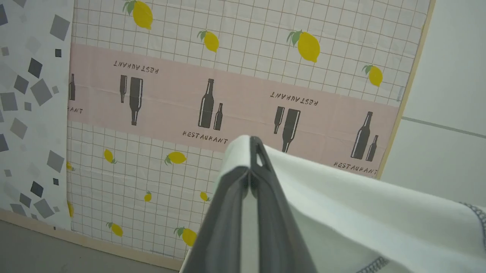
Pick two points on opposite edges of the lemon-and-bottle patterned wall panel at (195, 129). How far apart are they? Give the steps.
Actual span ≈ 127.3 cm
Edges: (68, 129), (391, 129)
Span in pixels = 391 - 68 = 323 px
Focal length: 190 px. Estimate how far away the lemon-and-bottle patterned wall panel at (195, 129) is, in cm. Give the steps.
Distance from the camera = focal length · actual span / span in pixels = 190 · 127.3 / 323 = 74.9 cm
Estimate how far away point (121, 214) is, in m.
0.80
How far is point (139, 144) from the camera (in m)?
0.74
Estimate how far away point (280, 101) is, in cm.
68.7
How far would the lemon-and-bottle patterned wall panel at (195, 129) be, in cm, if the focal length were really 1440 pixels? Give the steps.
Distance from the camera = focal length · actual span / span in pixels = 1440 · 127.3 / 323 = 567.5 cm
